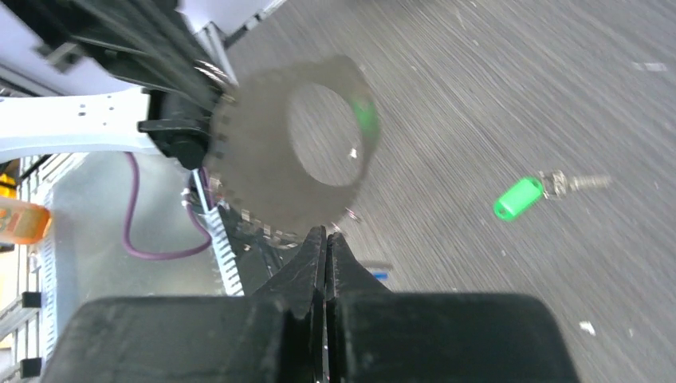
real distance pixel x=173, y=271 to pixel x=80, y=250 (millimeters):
243
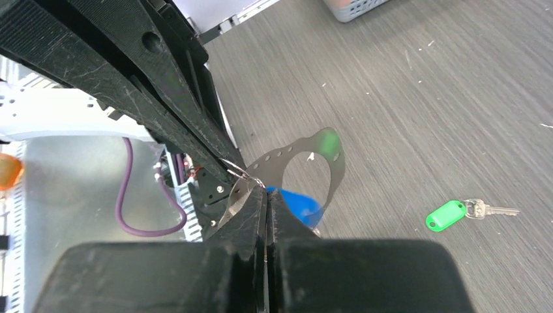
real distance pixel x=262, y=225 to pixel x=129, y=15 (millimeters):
102
